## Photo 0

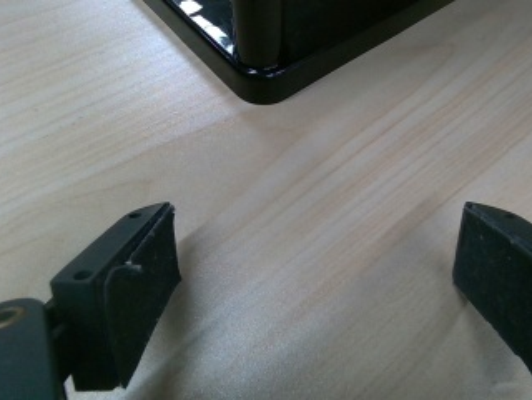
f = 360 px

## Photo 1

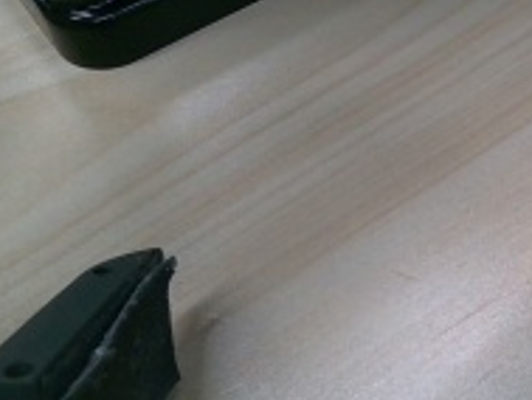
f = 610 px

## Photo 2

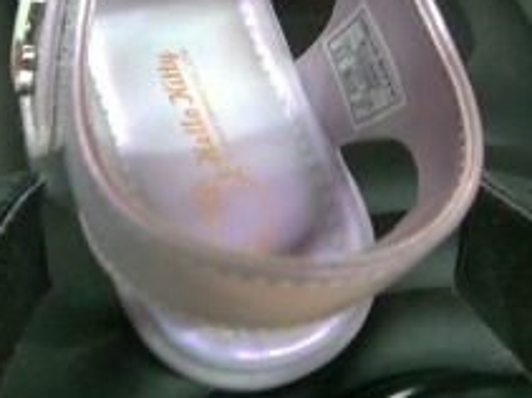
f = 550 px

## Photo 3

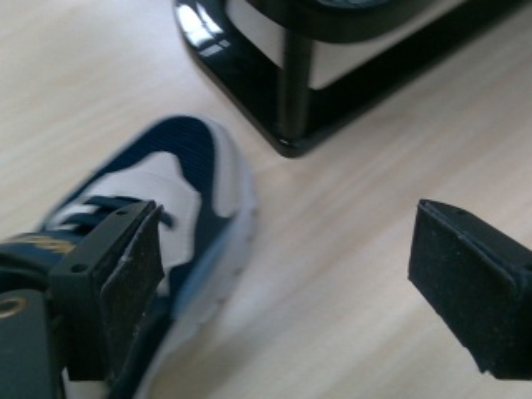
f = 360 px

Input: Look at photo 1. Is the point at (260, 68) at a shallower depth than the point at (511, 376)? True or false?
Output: False.
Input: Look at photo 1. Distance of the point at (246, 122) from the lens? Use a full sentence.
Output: The camera is separated from the point at (246, 122) by 0.132 m.
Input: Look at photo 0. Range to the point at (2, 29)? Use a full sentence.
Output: The distance between the lens and the point at (2, 29) is 0.156 m.
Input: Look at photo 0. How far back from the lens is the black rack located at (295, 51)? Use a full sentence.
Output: The black rack located at (295, 51) has a depth from the camera of 0.128 m.
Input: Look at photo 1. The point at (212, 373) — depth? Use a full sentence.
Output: From the lens, the point at (212, 373) is about 0.104 m away.
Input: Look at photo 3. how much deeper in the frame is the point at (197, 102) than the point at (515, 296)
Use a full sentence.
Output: Relative to the point at (515, 296), the point at (197, 102) is further back by 0.182 m.
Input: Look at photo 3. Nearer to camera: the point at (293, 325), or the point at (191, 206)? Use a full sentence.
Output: Looking at the point at (293, 325) and the point at (191, 206), the camera sits closer to the point at (191, 206).
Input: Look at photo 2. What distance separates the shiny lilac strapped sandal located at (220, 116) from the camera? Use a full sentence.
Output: The camera sees the shiny lilac strapped sandal located at (220, 116) at a depth of 0.113 m.
